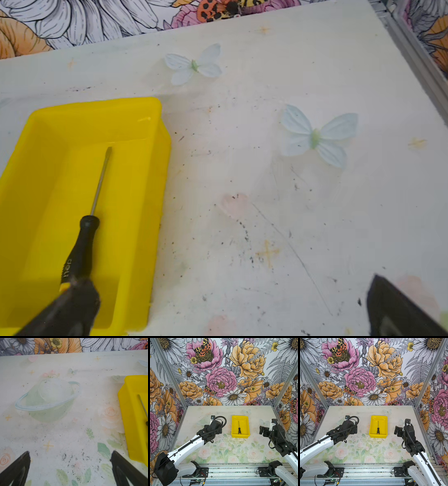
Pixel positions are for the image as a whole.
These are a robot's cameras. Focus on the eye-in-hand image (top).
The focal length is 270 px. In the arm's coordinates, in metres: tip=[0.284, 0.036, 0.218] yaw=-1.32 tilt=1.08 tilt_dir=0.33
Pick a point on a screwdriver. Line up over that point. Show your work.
Screwdriver: pixel (82, 248)
Going straight down, the gripper lands at: (259, 320)
Error right in the picture ≈ -0.193 m
Error up in the picture ≈ 0.066 m
Picture right, in the arm's axes = (cos(yaw), sin(yaw)) = (cos(-1.32), sin(-1.32)) = (0.248, -0.969)
Picture up, in the arm's axes = (-sin(yaw), cos(yaw)) = (0.969, 0.248)
Move = error right × picture right + error up × picture up = -0.193 × (0.248, -0.969) + 0.066 × (0.969, 0.248) = (0.016, 0.203) m
Target = tip + move = (0.284, 0.036) + (0.016, 0.203) = (0.300, 0.239) m
Length of the move = √(0.016² + 0.203²) = 0.204 m
Lined up before moving (within 0.02 m)? 0.204 ≥ 0.02, so no
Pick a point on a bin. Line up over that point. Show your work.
Bin: pixel (160, 181)
Going straight down, the gripper lands at: (259, 320)
Error right in the picture ≈ -0.109 m
Error up in the picture ≈ 0.134 m
Picture right, in the arm's axes = (cos(yaw), sin(yaw)) = (cos(-1.32), sin(-1.32)) = (0.248, -0.969)
Picture up, in the arm's axes = (-sin(yaw), cos(yaw)) = (0.969, 0.248)
Move = error right × picture right + error up × picture up = -0.109 × (0.248, -0.969) + 0.134 × (0.969, 0.248) = (0.103, 0.139) m
Target = tip + move = (0.284, 0.036) + (0.103, 0.139) = (0.387, 0.175) m
Length of the move = √(0.103² + 0.139²) = 0.173 m
Lined up before moving (within 0.02 m)? 0.173 ≥ 0.02, so no
